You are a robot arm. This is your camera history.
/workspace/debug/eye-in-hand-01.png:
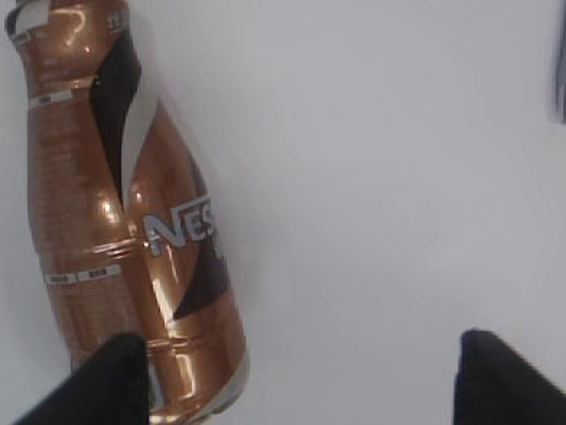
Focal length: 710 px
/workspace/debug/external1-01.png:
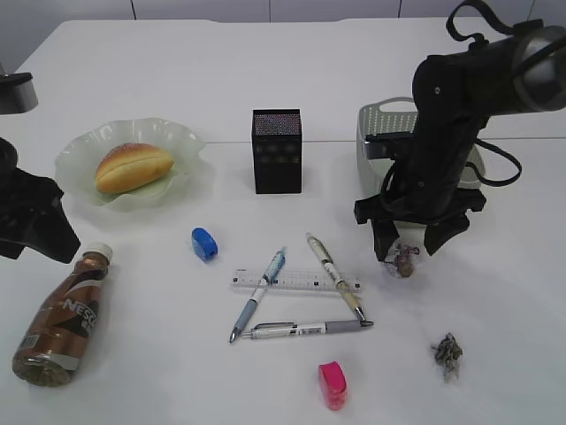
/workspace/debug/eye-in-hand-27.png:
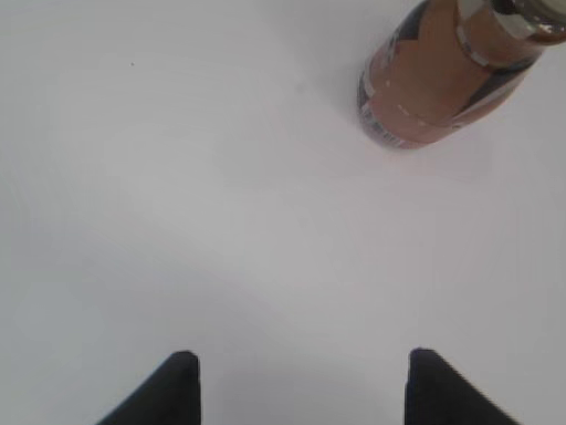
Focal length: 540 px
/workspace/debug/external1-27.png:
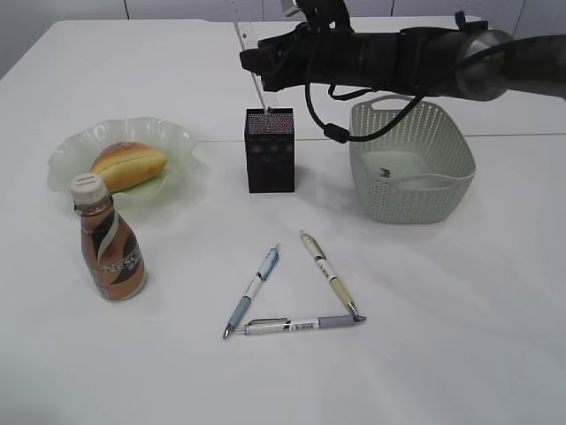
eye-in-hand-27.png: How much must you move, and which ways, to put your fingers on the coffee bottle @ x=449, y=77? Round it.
Right: 6 cm; up: 6 cm; forward: 12 cm.
